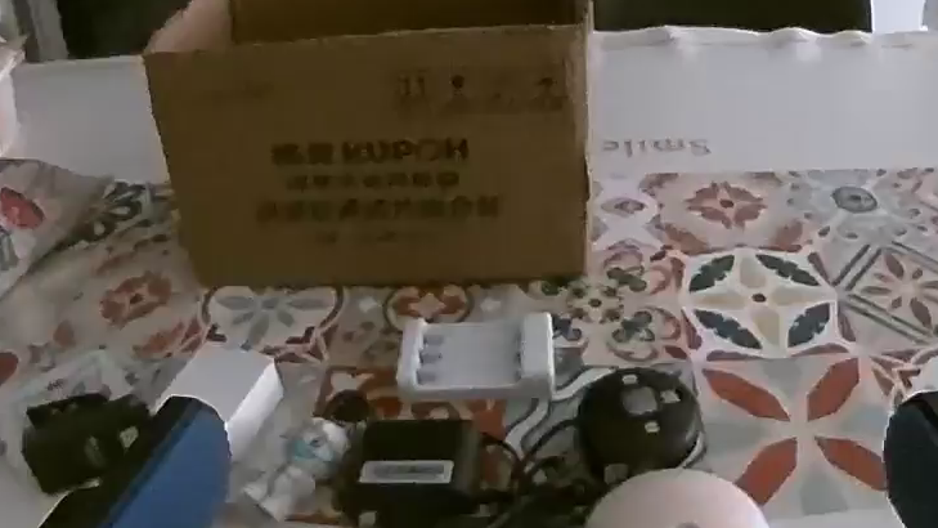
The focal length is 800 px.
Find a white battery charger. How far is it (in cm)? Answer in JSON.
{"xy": [475, 358], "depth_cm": 37.6}
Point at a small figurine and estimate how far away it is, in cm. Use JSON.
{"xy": [297, 466], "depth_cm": 30.3}
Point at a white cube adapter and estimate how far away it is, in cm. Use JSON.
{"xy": [234, 386], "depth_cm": 33.7}
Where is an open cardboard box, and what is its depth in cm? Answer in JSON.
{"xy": [381, 150], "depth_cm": 38.5}
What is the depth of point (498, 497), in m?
0.286
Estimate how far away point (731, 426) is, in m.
0.343
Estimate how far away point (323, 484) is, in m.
0.316
